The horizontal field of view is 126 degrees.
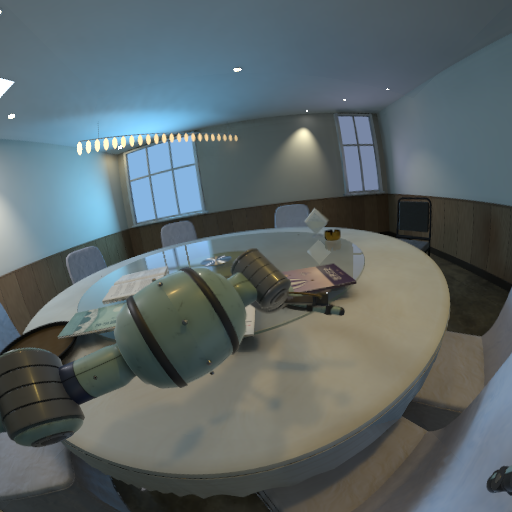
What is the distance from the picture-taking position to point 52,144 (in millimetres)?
2342

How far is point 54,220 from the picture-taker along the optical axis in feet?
8.304

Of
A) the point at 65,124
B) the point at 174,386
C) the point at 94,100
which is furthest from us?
the point at 65,124

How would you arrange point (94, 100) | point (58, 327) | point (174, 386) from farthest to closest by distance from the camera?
point (94, 100)
point (58, 327)
point (174, 386)

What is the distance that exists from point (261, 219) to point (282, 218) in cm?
190.1

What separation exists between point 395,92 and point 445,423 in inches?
161.73

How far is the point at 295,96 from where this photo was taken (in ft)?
9.775

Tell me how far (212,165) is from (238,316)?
14.585ft

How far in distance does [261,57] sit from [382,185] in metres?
3.472

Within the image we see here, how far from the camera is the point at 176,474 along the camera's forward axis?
0.213 meters

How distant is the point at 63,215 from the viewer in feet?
8.937

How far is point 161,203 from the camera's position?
14.560 ft

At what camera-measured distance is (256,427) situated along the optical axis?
295 millimetres

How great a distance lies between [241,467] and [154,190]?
491.5 centimetres

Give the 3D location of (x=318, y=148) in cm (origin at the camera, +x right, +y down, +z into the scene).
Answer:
(119.2, -205.1, 402.4)

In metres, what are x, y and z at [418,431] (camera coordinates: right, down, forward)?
(0.442, 0.477, 0.395)

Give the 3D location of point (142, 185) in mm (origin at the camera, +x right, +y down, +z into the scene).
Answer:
(-2381, -1479, 4351)

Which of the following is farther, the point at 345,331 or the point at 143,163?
the point at 143,163

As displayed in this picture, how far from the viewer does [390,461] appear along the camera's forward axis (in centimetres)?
34.3

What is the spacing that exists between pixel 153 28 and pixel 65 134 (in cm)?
234.5

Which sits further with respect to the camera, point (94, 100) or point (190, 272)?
point (94, 100)

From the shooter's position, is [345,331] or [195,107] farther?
[195,107]

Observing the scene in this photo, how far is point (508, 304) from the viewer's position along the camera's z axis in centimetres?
48.9
